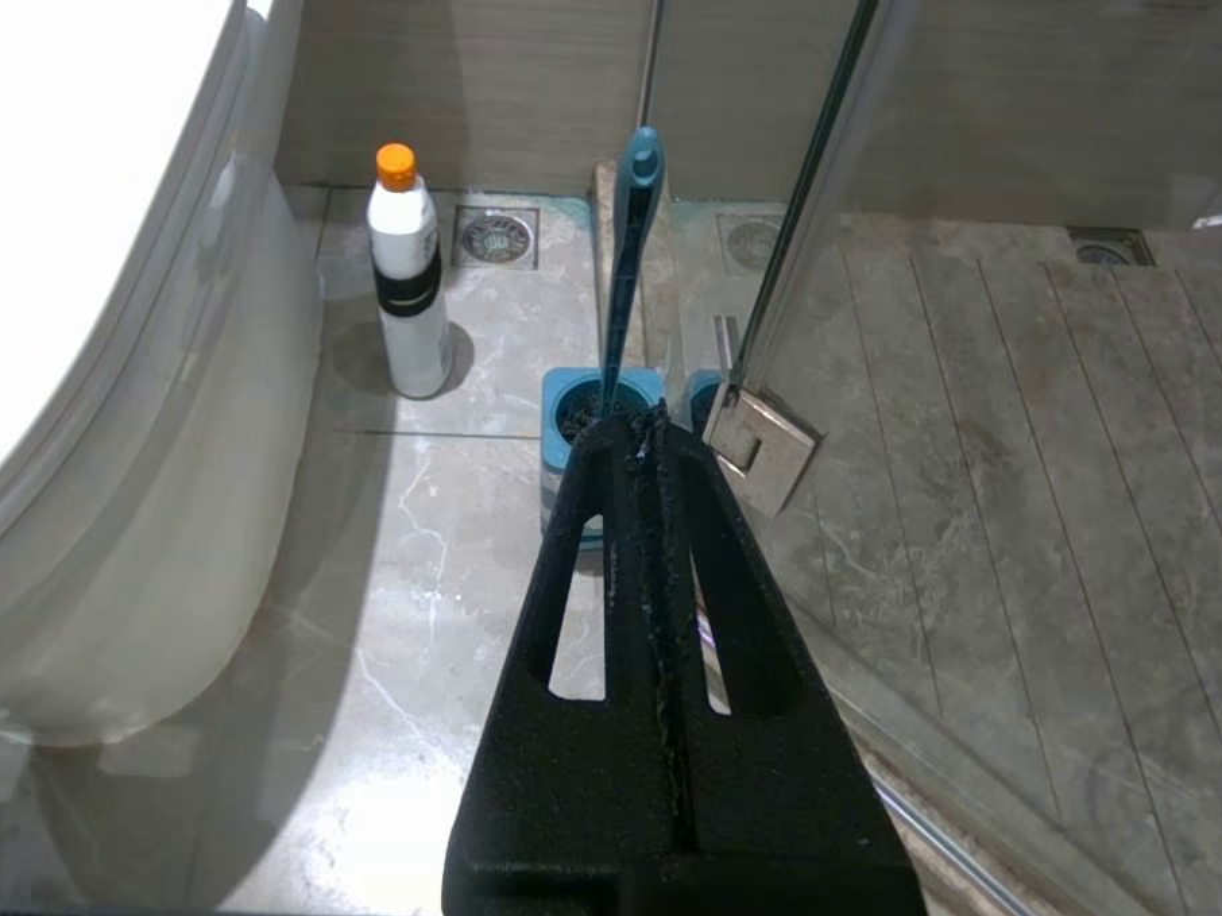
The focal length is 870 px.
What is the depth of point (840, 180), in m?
0.357
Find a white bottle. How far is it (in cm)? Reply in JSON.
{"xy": [402, 207], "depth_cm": 67.5}
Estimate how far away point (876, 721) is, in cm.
64.5
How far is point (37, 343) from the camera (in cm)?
38.3
